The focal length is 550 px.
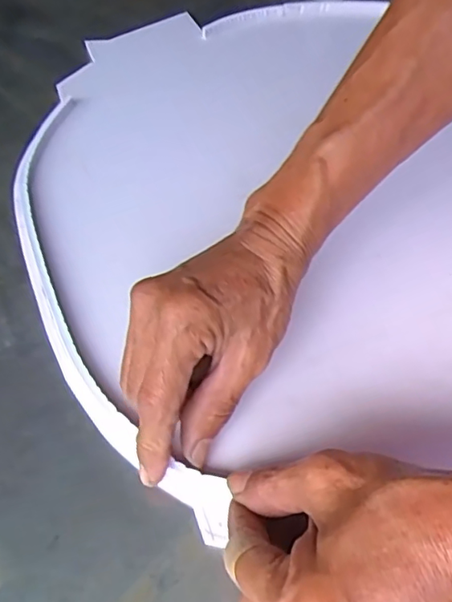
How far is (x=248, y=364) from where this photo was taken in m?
0.275

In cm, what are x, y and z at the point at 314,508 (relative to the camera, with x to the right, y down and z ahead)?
(3.6, 8.4, 22.1)

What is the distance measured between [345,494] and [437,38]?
22.3 centimetres

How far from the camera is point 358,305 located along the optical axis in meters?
0.356

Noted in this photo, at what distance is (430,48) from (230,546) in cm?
25.5

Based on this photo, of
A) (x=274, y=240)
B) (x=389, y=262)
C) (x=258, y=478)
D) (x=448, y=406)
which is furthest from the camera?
(x=389, y=262)

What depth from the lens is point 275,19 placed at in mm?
565

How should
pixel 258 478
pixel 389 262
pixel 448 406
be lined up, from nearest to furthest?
pixel 258 478 < pixel 448 406 < pixel 389 262

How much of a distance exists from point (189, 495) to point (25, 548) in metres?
0.085

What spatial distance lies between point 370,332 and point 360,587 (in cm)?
18.2

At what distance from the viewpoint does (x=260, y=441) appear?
0.301 meters

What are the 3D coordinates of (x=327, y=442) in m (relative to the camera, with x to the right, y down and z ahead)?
(0.056, 0.078, 0.303)

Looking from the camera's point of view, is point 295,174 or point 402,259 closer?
point 295,174

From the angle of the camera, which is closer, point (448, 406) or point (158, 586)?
point (158, 586)

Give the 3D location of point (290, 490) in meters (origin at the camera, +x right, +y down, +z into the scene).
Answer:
(0.028, 0.082, 0.237)

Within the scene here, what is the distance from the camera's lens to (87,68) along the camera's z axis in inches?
20.20

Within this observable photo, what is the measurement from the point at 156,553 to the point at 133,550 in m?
0.012

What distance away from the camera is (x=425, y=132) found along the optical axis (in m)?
0.296

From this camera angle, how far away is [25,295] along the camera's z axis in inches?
14.36

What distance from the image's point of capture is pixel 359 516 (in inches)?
7.94

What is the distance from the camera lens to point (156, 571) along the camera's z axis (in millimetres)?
269

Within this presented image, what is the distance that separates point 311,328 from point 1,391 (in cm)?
18.9

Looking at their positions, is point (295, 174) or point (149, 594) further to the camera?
point (295, 174)
